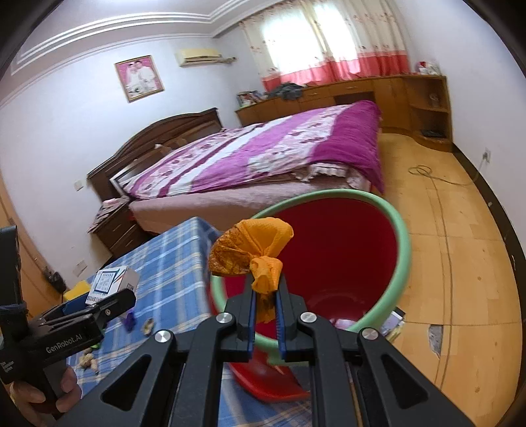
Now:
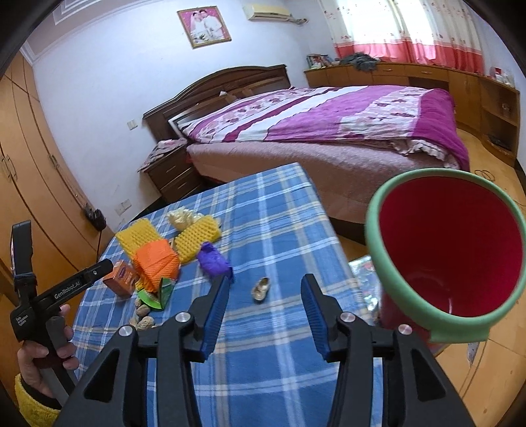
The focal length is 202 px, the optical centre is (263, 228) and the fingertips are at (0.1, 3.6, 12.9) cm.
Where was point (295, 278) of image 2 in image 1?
[170, 317]
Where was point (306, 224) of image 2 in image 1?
[185, 274]
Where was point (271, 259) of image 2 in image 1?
[158, 304]
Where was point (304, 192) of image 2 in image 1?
[189, 246]
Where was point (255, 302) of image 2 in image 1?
[146, 336]
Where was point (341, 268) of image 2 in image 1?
[198, 306]
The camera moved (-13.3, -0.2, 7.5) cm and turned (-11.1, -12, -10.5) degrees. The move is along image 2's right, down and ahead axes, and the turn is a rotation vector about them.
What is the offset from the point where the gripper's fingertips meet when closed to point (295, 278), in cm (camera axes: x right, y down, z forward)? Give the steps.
In image 1: (170, 317)
Lens distortion: too large to triangulate
Depth ~ 22.4 cm
Right of the camera ~ 3.6 cm
Down from the camera ~ 5.7 cm
From the fingertips = (right, down, depth) - fingertips = (3.6, 5.7, 22.4) - (0.1, 3.6, 12.9) = (3.5, 2.1, 9.5) cm
If I closed now, would that point be between the fingertips? no
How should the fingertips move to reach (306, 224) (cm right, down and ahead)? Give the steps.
In image 1: (185, 274)
Lens distortion: too large to triangulate
Depth ~ 28.4 cm
Right of the camera = (x - centre x) * depth / focal length = (306 - 263) * 28.4 / 202 = 6.0 cm
Down from the camera = (y - centre y) * depth / focal length = (224 - 228) * 28.4 / 202 = -0.6 cm
From the fingertips = (right, down, depth) - fingertips = (6.0, -0.6, 28.4) - (0.1, 3.6, 12.9) = (5.9, -4.2, 15.5) cm
If I closed now, would that point be between the fingertips? no
